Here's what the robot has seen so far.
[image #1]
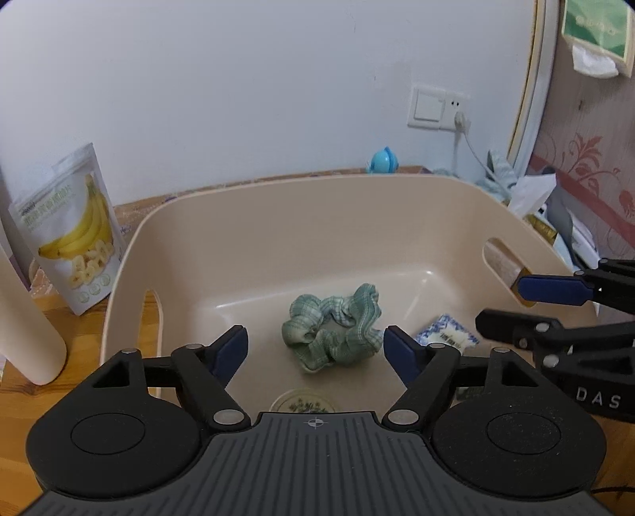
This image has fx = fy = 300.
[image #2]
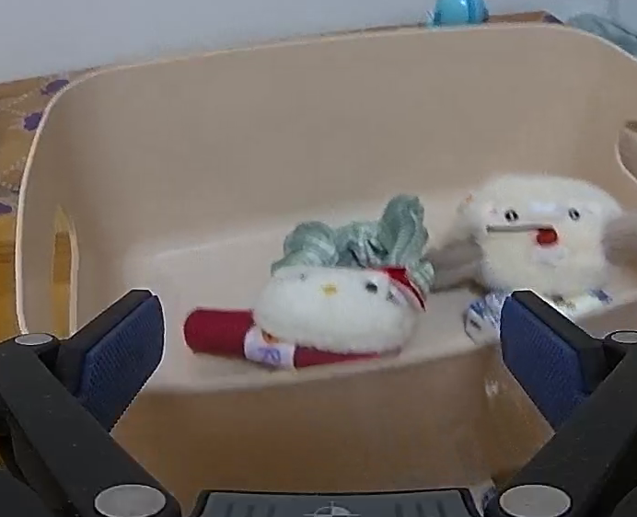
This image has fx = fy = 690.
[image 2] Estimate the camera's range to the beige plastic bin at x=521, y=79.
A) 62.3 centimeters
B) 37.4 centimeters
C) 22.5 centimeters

B) 37.4 centimeters

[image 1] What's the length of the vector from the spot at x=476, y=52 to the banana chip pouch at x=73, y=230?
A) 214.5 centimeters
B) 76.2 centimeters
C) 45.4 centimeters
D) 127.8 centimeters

B) 76.2 centimeters

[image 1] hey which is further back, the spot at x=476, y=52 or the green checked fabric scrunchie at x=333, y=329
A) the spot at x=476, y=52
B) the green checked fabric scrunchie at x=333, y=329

A) the spot at x=476, y=52

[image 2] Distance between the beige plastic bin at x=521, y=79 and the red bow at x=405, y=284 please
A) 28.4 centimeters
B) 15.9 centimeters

B) 15.9 centimeters

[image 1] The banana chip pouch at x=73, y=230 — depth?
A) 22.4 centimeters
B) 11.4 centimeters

A) 22.4 centimeters

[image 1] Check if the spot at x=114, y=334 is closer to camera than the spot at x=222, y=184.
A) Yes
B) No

A) Yes

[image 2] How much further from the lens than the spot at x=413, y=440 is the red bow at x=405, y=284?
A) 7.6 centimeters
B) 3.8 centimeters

A) 7.6 centimeters

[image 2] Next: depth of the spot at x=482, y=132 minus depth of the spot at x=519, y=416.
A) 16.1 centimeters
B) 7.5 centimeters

A) 16.1 centimeters

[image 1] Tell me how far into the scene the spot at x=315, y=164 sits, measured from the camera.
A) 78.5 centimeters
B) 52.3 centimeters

B) 52.3 centimeters

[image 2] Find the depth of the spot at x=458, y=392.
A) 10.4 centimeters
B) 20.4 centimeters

B) 20.4 centimeters

